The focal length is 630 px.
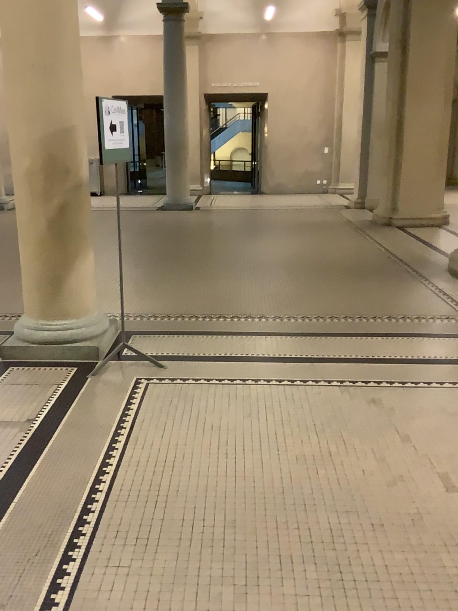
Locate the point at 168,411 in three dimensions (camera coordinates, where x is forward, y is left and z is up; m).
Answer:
(3.69, 0.36, -0.62)

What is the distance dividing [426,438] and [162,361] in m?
1.85

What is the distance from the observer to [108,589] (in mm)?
2269

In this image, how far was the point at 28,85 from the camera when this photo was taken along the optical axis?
413cm

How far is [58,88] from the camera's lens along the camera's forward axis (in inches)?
166

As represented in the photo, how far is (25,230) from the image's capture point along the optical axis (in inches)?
171

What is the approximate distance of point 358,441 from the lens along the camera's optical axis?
3.35 meters

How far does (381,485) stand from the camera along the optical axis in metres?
2.93

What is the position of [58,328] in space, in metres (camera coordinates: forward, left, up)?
(4.63, 1.26, -0.17)

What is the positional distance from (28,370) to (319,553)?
8.40ft

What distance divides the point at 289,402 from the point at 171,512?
1.30 meters

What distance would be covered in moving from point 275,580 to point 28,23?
3.63 metres

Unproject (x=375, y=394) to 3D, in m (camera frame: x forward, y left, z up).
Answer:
(3.94, -0.91, -0.55)

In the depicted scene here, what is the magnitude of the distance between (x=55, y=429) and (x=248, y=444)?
1.06m

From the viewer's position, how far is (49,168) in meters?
4.30

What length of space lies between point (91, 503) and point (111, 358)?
68.9 inches

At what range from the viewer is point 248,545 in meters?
2.51

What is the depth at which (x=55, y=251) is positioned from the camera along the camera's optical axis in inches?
177
